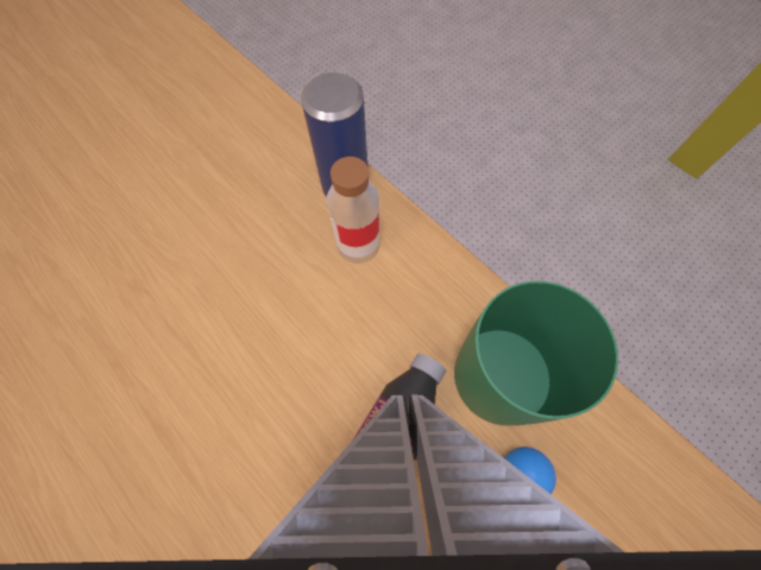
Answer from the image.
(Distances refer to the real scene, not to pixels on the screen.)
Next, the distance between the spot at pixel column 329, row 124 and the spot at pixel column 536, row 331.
0.256 metres
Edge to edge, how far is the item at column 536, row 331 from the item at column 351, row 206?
0.125 metres
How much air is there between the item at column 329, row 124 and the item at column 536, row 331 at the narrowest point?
0.188 metres
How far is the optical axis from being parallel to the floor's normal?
22 degrees
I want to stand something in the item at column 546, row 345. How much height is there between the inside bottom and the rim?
0.116 metres
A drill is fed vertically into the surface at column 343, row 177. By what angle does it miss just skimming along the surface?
90 degrees
